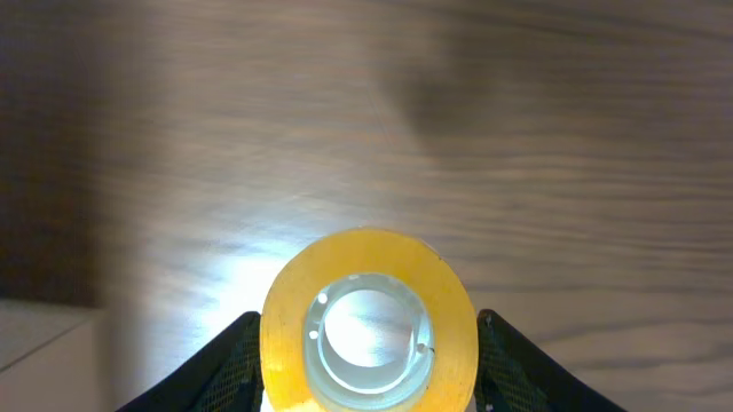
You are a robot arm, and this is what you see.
Q1. In this image, which is closer: point (310, 111) or point (454, 389)?
[A] point (310, 111)
[B] point (454, 389)
A1. [B] point (454, 389)

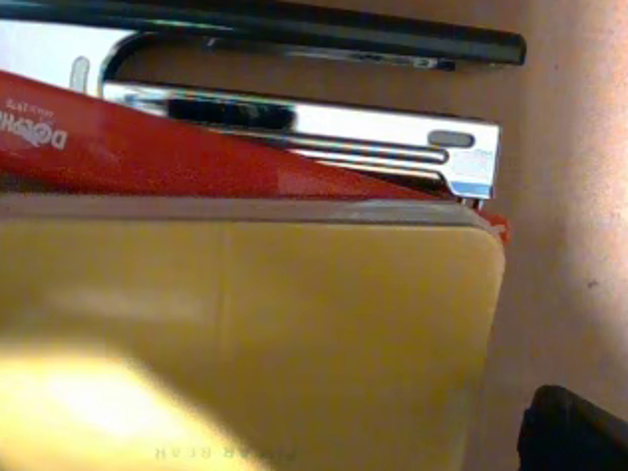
Q2. In this image, which is closer: point (217, 253) or point (509, 358)?
[A] point (509, 358)
[B] point (217, 253)
A2. [B] point (217, 253)

